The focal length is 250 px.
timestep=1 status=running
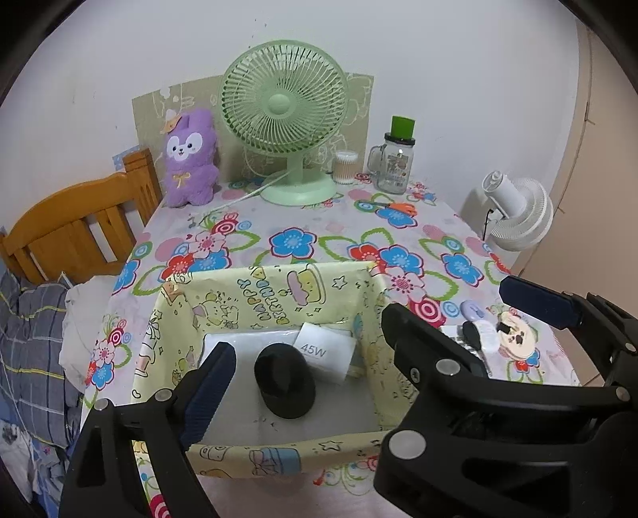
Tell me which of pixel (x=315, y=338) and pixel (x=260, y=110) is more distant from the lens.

pixel (x=260, y=110)

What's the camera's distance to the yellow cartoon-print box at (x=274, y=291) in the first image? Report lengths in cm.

22.0cm

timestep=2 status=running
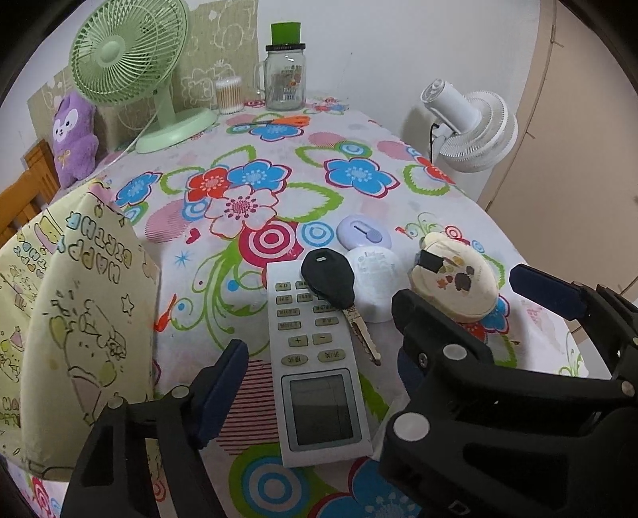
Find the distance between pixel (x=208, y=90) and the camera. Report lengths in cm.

38.0cm

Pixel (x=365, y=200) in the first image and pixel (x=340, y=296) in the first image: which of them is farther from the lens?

pixel (x=365, y=200) in the first image

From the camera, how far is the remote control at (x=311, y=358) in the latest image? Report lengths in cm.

12.0cm

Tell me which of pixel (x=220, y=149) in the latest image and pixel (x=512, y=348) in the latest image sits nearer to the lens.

pixel (x=512, y=348) in the latest image

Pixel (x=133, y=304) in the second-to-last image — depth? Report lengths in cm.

28.4cm

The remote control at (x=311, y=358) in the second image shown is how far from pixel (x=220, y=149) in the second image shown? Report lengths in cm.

30.5cm

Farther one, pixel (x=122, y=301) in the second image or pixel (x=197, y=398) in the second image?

pixel (x=122, y=301) in the second image

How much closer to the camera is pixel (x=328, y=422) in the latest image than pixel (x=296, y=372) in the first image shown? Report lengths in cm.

9.2cm

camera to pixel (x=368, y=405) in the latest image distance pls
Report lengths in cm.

12.4cm

